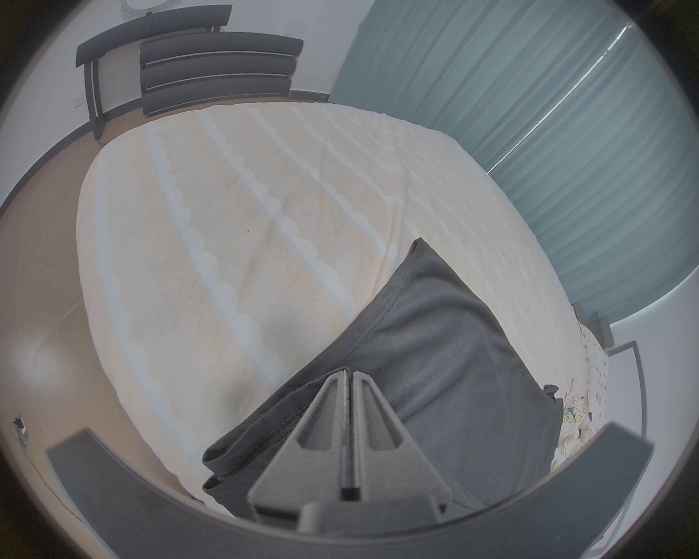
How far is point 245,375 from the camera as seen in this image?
0.104 m

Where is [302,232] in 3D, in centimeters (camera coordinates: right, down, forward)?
(-4.2, -4.3, 16.8)

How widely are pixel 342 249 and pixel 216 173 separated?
0.156m

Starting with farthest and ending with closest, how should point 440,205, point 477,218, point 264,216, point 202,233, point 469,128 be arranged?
1. point 469,128
2. point 477,218
3. point 440,205
4. point 264,216
5. point 202,233

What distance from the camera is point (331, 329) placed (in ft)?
0.464

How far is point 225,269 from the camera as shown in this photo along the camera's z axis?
0.126 meters

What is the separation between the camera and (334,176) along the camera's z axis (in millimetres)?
226

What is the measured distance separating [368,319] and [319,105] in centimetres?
45.2

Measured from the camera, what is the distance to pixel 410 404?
13.3 cm

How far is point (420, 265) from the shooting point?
0.655ft

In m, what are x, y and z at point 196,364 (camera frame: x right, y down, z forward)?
(-0.096, 0.054, 0.094)

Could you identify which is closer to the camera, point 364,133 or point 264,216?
point 264,216

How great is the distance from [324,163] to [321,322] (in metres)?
0.213

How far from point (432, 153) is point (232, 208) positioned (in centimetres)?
58.4

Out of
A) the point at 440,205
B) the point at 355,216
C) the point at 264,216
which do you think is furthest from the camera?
the point at 440,205

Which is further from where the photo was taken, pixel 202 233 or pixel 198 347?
pixel 202 233

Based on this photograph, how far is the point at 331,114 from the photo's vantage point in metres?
0.320

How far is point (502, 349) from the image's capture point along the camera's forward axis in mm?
214

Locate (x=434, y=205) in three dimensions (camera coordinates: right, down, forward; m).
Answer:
(0.153, -0.132, 0.305)

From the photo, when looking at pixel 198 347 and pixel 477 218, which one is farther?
pixel 477 218

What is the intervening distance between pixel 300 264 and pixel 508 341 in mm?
310

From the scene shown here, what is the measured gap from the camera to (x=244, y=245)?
14.0 centimetres

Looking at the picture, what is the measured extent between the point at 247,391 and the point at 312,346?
0.053 m
